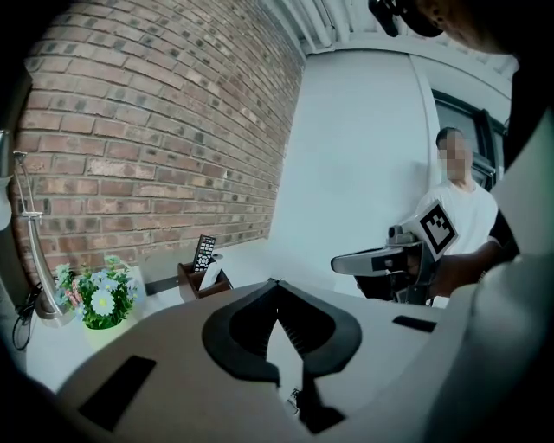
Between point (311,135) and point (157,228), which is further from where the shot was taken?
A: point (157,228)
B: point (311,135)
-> B
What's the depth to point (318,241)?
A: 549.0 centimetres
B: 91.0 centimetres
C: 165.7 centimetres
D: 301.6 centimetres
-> B
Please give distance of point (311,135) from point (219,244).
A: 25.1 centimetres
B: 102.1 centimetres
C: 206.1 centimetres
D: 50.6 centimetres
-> B
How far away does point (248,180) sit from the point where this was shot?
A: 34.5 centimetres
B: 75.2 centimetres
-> B
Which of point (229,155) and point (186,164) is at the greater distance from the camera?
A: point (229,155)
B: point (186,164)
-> A
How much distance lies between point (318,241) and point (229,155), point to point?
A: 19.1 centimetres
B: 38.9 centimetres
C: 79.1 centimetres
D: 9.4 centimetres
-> C
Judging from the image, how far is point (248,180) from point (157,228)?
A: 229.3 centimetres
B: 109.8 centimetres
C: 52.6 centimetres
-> C
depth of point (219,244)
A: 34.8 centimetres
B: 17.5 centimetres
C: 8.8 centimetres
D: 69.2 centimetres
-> D
